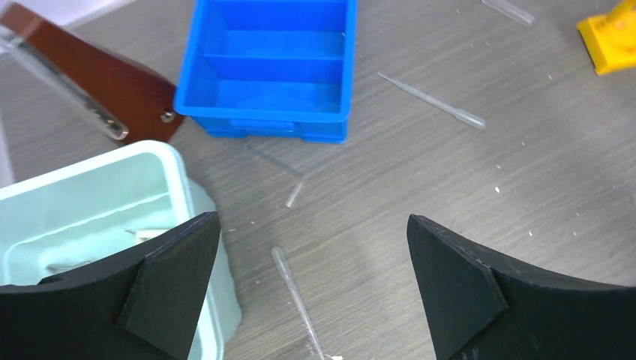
In the image, the teal bin at (71,209) is, relative to the blue bin at (265,82), on the left.
In this shot, the vertical image direction of the blue bin at (265,82) with respect to the teal bin at (71,209) is up.
